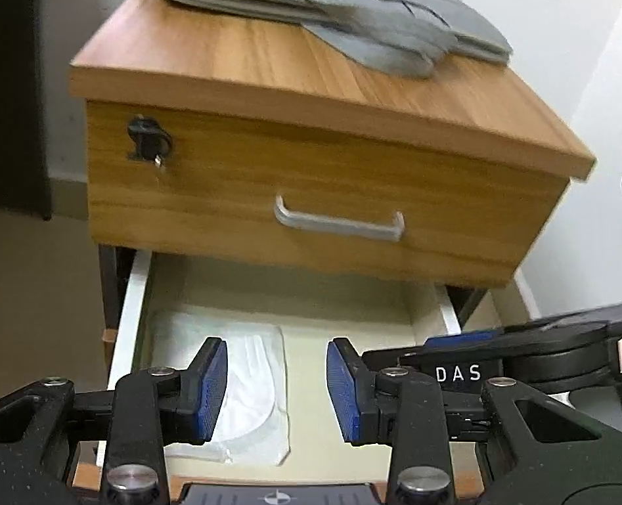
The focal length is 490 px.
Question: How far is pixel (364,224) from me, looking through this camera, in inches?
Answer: 14.1

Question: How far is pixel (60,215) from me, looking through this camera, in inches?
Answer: 37.3

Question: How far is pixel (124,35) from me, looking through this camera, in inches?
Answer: 11.9

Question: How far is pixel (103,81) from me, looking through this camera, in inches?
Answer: 10.5

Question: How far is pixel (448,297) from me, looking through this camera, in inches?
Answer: 20.8

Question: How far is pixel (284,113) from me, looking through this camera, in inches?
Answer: 11.7

